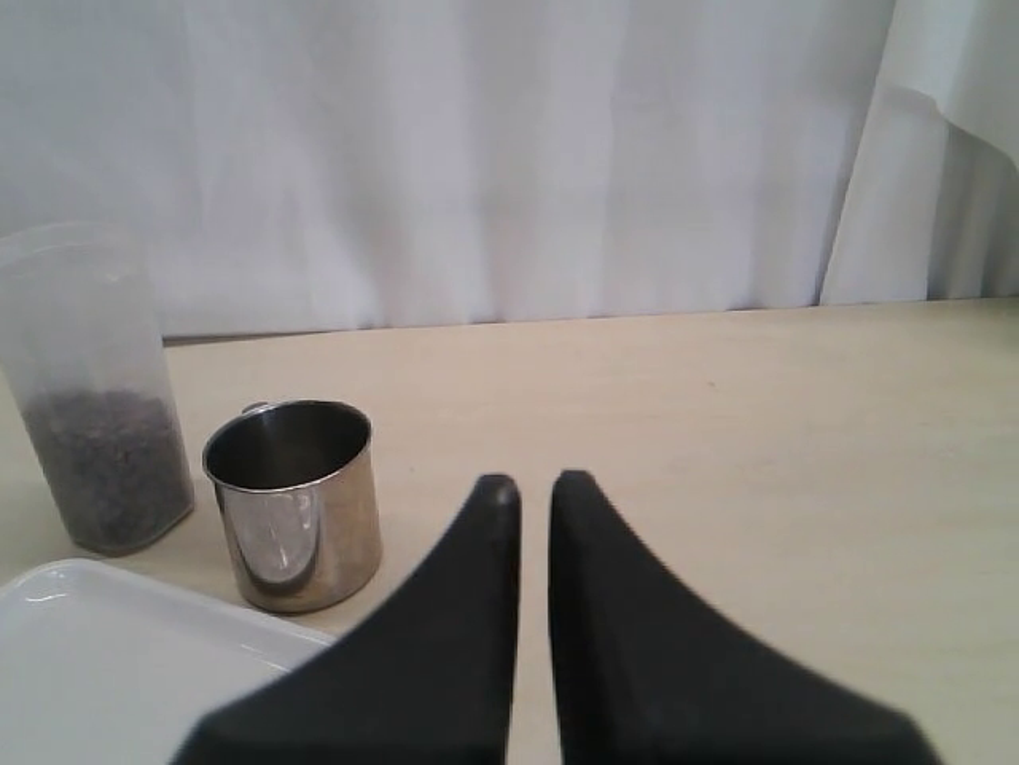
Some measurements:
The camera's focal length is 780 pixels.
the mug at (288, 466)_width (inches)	2.9
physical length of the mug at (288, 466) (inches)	4.4
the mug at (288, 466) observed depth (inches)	17.4
